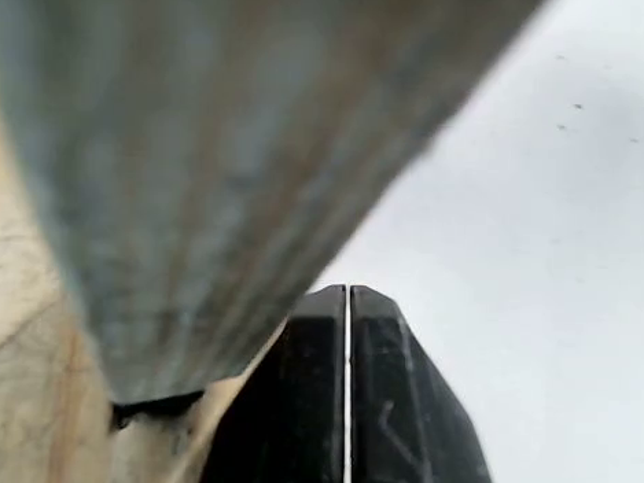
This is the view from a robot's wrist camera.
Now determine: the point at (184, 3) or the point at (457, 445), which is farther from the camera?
the point at (457, 445)
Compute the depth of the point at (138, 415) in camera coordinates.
about 3.0 inches
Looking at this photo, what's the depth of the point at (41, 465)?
about 2.9 inches
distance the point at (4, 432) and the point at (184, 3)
about 3.3 inches
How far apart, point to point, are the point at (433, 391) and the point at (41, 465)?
about 2.8 inches
